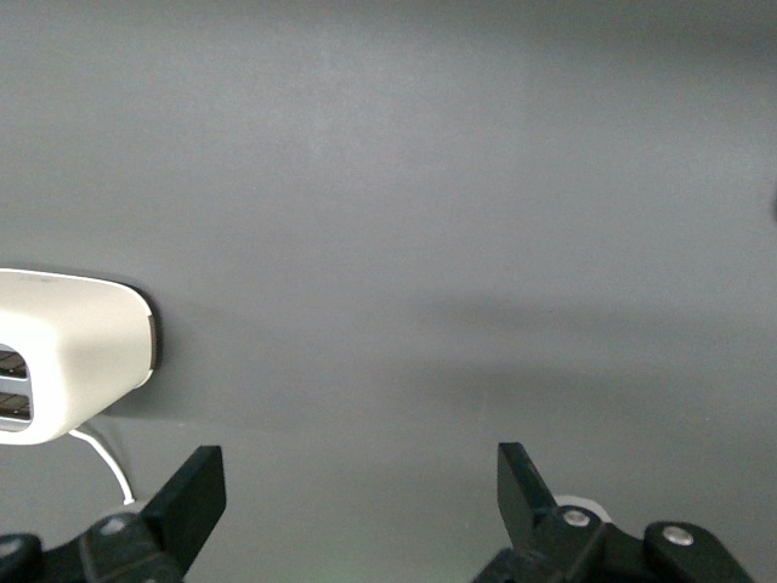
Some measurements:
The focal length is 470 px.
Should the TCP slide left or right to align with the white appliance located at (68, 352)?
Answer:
left
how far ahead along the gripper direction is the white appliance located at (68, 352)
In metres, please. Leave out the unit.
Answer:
0.26
